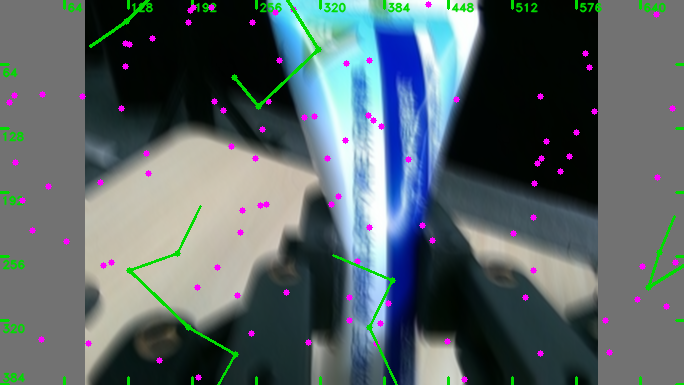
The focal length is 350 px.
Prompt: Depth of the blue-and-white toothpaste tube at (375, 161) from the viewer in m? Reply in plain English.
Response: The range from the camera to the blue-and-white toothpaste tube at (375, 161) is 0.081 metres.

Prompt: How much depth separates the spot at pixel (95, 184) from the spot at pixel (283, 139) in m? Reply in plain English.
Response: The spot at pixel (283, 139) is farther from the camera than the spot at pixel (95, 184) by 0.362 metres.

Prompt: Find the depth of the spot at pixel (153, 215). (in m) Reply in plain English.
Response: Looking through the camera, the spot at pixel (153, 215) is about 0.333 metres away.

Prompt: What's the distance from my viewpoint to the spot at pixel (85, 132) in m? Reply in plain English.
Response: The spot at pixel (85, 132) sits 1.445 metres from the camera.

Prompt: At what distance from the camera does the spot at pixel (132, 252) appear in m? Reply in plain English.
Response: The z-distance from the camera to the spot at pixel (132, 252) is 0.299 metres.

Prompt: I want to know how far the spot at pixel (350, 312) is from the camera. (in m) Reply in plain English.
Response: In this image, the depth of the spot at pixel (350, 312) is roughly 0.082 metres.

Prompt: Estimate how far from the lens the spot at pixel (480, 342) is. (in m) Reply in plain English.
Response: The spot at pixel (480, 342) is at a depth of 0.070 metres.

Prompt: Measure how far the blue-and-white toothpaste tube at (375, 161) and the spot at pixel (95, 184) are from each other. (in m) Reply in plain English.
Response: The real-world distance between the blue-and-white toothpaste tube at (375, 161) and the spot at pixel (95, 184) is approximately 1.462 metres.

